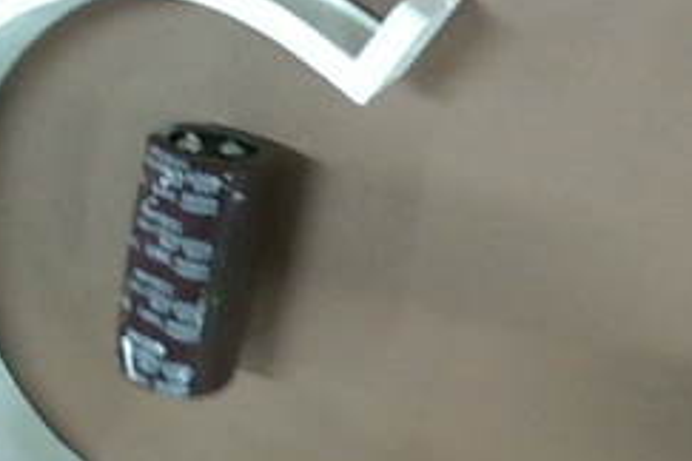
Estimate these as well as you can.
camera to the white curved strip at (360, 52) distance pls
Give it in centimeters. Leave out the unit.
23.8
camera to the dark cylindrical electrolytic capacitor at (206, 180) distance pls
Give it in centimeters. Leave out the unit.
24.7
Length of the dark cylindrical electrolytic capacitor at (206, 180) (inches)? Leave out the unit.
2.5
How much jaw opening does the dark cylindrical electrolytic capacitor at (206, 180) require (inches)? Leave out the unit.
1.2
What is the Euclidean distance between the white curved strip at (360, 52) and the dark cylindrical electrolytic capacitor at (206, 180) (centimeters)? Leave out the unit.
4.6
